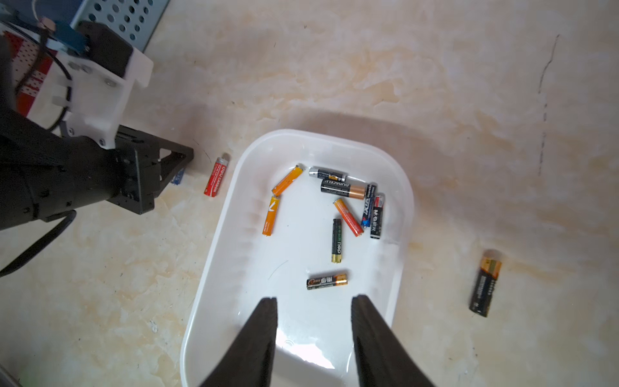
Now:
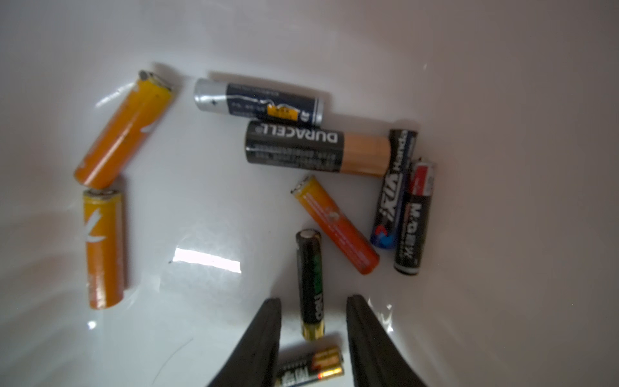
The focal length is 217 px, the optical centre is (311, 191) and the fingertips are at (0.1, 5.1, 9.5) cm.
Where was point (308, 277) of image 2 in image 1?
[336, 233]
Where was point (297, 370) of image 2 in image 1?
[327, 277]
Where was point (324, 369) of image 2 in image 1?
[338, 279]
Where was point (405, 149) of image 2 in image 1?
[370, 190]
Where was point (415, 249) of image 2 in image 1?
[376, 227]
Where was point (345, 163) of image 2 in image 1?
[350, 193]
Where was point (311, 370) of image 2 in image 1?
[333, 278]
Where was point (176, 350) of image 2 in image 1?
[283, 262]
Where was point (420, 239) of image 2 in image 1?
[378, 224]
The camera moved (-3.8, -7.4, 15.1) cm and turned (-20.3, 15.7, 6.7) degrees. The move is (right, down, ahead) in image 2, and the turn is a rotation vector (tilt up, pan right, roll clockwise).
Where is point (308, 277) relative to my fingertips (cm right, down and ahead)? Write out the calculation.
Match in image 1: (336, 233)
Lens distortion: small
Corrected for the turn = (336, 233) rotated by (20.3, -15.7, -6.7) degrees = (276, 155)
Disparity in y = 155 - 277 = -122 px
Pixels from centre = 155 - 191 = -36 px
Depth = (focal length · move down - pixels from centre · move ahead) / disparity = (217 · (-7.4) - (-36) · 15.1) / (-122) = (-1605.8 - (-543.6)) / (-122) = -1062.2 / (-122) = 8.7 cm
Right of the camera ≈ -0.1 cm
Down from the camera ≈ 3.3 cm
From the fingertips = (right, down, depth) - fingertips = (-0.1, 3.3, 8.7) - (0.1, 5.1, 9.5) = (-0.2, -1.8, -0.8) cm
Would the fingertips close on that exact spot? no
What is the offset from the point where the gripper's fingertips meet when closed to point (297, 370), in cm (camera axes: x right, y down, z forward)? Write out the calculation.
Match in image 1: (327, 277)
Lens distortion: small
Corrected for the turn = (327, 277) rotated by (20.3, -15.7, -6.7) degrees = (272, 197)
Disparity in y = 197 - 370 = -173 px
Pixels from centre = 197 - 191 = 6 px
Depth = (focal length · move down - pixels from centre · move ahead) / disparity = (217 · (-7.4) - 6 · 15.1) / (-173) = (-1605.8 - 90.6) / (-173) = -1696.4 / (-173) = 9.8 cm
Right of the camera ≈ -0.7 cm
Down from the camera ≈ 7.6 cm
From the fingertips = (right, down, depth) - fingertips = (-0.7, 7.6, 9.8) - (0.1, 5.1, 9.5) = (-0.8, 2.5, 0.3) cm
Would the fingertips close on that exact spot? no
